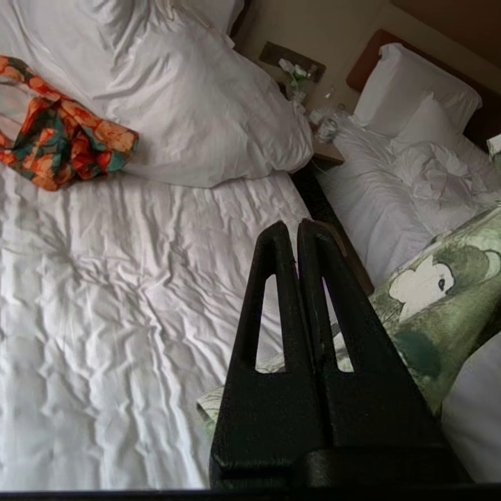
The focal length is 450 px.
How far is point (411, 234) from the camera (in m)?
1.70
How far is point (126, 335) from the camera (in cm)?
77.0
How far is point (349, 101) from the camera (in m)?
2.40
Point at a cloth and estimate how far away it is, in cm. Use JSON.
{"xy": [21, 122], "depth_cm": 93.9}
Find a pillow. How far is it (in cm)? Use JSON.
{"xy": [406, 77], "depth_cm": 222.1}
